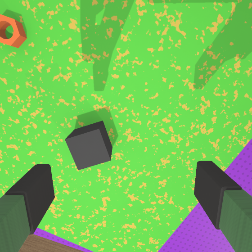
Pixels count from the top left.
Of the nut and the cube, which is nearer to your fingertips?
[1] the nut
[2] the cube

2

